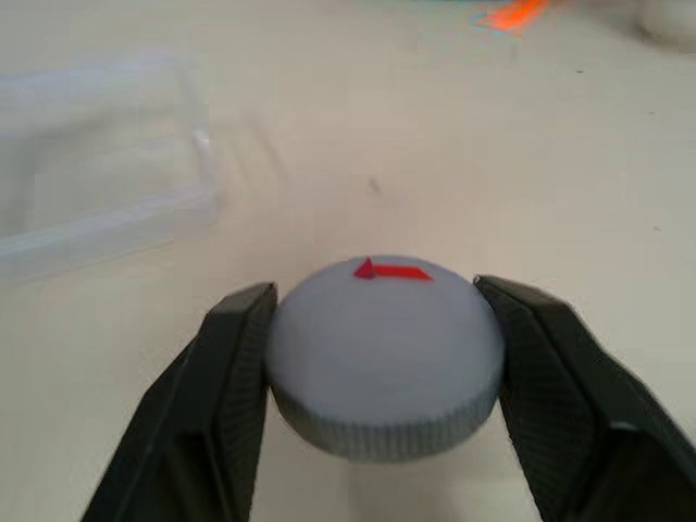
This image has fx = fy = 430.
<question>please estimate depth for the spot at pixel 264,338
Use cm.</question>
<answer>It's about 8.5 cm away.</answer>
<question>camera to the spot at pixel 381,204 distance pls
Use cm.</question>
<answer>I'd say 20.8 cm.</answer>
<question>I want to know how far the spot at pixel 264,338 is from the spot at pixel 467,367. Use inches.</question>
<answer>About 1.5 in apart.</answer>
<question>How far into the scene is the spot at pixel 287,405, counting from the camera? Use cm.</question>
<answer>Estimated at 7.6 cm.</answer>
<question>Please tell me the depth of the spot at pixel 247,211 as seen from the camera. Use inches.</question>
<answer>Looks like 8.2 in.</answer>
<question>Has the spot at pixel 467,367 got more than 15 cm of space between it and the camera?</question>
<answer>no</answer>
